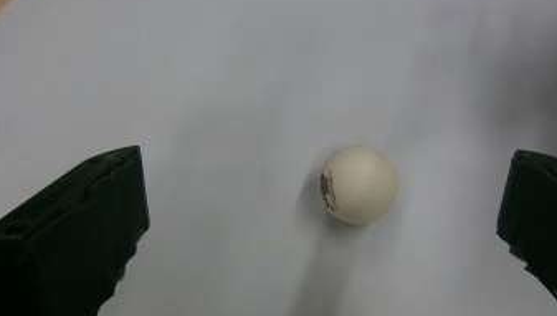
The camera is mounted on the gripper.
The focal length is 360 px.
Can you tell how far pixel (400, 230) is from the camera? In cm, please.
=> ~19.2 centimetres
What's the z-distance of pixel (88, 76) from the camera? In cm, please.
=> ~24.8 centimetres
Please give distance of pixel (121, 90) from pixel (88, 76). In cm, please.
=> ~2.8 centimetres
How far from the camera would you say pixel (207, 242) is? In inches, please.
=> ~7.7 inches
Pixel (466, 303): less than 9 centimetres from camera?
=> no
